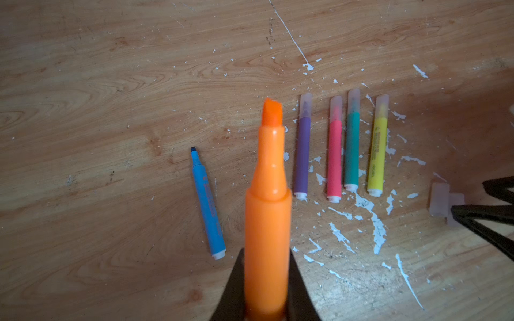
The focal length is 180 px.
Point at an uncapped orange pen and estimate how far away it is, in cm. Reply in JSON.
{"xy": [267, 209], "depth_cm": 5.2}
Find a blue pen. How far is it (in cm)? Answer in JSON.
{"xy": [208, 205], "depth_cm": 20.0}
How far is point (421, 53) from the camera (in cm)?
29.3
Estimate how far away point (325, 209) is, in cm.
21.5
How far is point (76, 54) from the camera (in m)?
0.27
